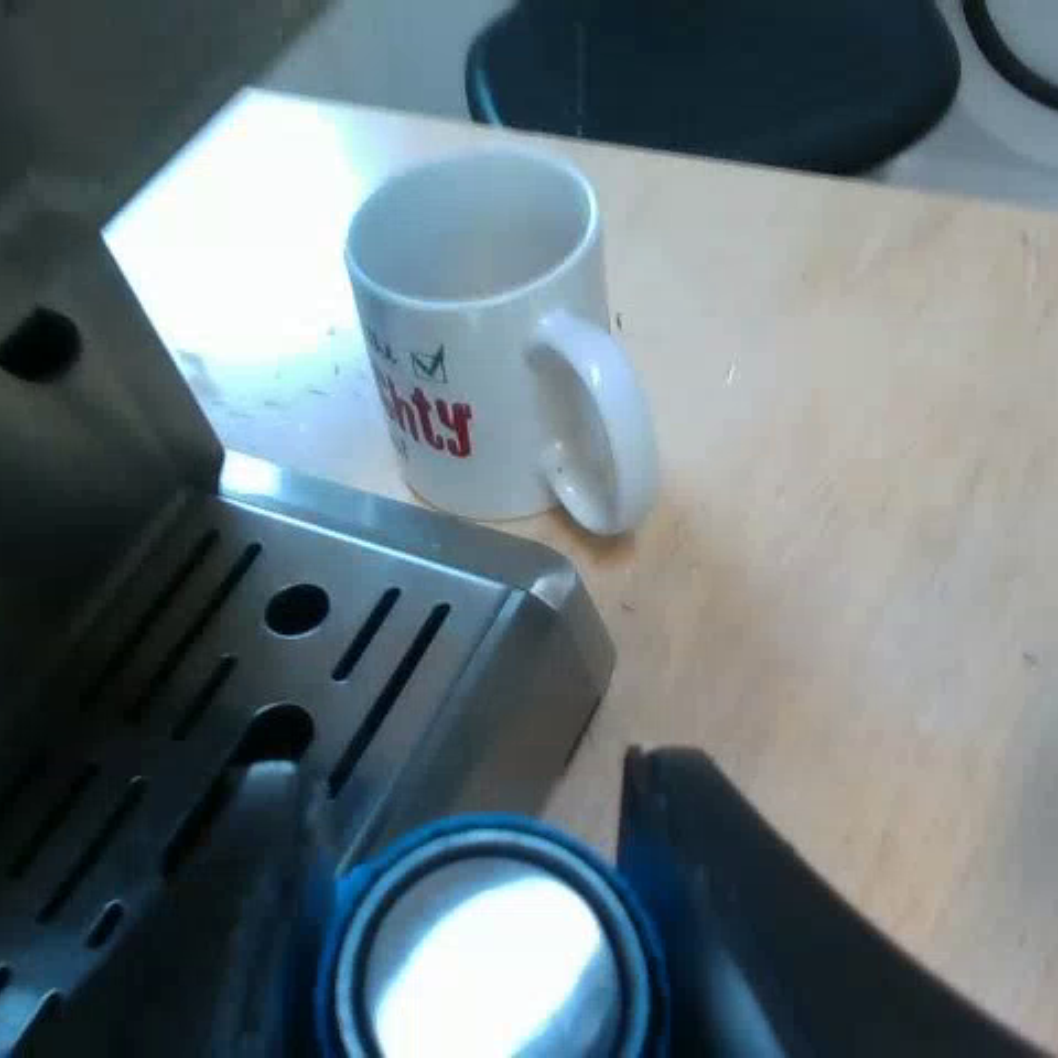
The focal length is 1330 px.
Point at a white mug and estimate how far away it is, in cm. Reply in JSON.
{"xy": [479, 331], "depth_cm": 39.2}
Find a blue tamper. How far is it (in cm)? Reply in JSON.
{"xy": [492, 968], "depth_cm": 9.5}
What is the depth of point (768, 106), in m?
0.93
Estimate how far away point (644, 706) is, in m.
0.40
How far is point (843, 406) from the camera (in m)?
0.47
